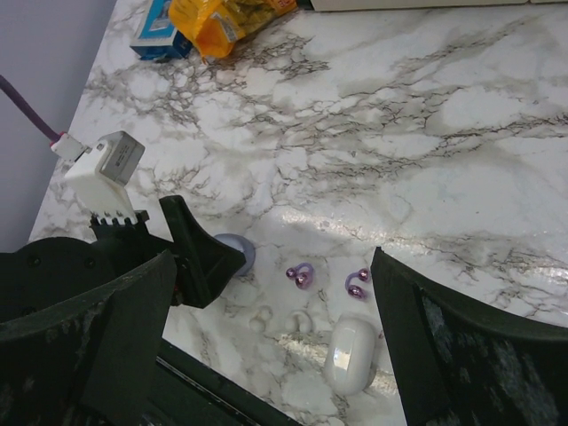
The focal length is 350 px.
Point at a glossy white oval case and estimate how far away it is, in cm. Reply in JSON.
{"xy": [353, 339], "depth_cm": 30.5}
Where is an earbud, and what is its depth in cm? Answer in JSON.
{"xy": [303, 277], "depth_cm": 35.5}
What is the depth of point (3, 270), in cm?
21.8
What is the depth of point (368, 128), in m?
0.369
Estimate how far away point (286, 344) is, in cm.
36.0
